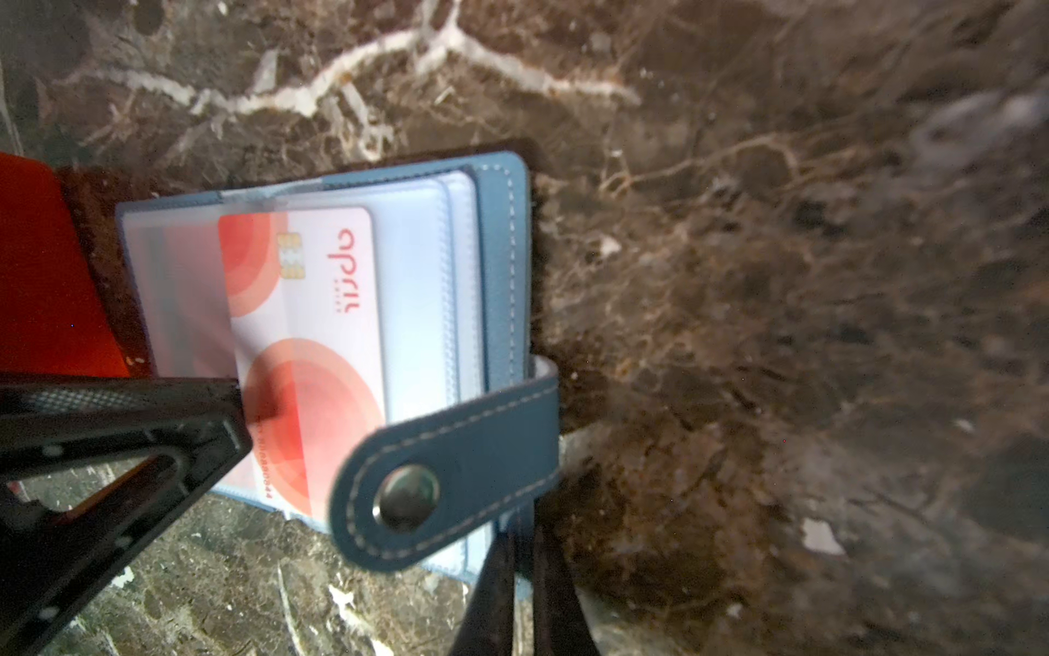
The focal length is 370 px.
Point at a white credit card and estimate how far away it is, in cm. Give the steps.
Location: (296, 258)
Edges: (294, 210), (316, 520)
Size in the image = √((316 - 294)² + (520 - 210)²) = 311 px
Physical size ≈ 8.6 cm
Distance from the camera = focal length · physical size / size in the image = 370 · 8.6 / 311 = 10.2 cm
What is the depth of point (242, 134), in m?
0.113
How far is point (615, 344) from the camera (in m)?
0.081
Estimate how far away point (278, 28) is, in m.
0.102
